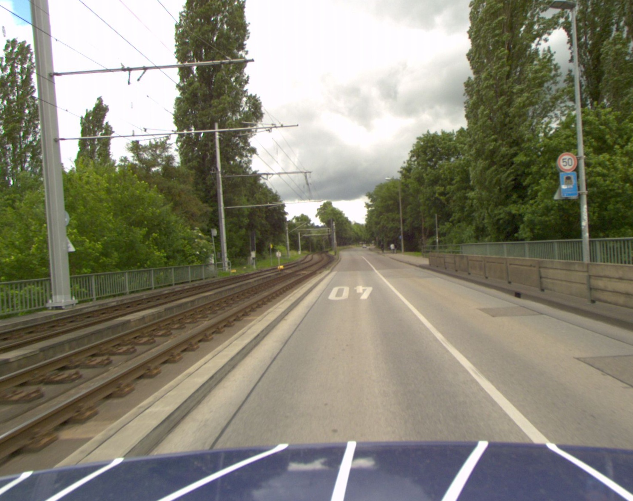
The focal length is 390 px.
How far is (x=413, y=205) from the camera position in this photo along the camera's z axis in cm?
5831

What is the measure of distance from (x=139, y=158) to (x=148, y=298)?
49.1ft

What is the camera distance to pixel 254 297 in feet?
47.6

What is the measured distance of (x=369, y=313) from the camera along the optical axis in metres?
9.39

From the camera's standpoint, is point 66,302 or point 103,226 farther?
point 103,226

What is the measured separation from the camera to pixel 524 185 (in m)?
26.1

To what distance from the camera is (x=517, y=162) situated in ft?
79.4

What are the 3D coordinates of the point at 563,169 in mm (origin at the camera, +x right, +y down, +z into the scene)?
(7540, -2445, 11086)

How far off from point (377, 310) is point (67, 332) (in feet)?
25.7

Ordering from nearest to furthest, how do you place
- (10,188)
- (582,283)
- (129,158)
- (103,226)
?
(582,283) → (103,226) → (129,158) → (10,188)

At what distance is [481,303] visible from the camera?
1036cm

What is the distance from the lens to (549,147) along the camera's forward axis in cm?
2202

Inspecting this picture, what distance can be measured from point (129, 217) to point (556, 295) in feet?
63.9

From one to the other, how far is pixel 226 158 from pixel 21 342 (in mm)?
27689

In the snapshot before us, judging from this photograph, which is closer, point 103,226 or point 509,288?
point 509,288

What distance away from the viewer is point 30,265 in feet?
53.3

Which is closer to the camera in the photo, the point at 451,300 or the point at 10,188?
the point at 451,300

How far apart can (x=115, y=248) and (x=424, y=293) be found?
13259mm

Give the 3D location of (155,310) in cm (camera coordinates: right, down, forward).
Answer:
(-471, 180, 1210)

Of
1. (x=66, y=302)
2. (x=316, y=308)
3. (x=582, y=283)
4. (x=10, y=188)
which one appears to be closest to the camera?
(x=582, y=283)

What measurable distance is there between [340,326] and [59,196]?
33.2ft

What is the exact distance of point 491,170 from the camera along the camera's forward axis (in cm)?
2801

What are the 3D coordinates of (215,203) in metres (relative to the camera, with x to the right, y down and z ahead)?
(-8.78, -4.16, 35.69)
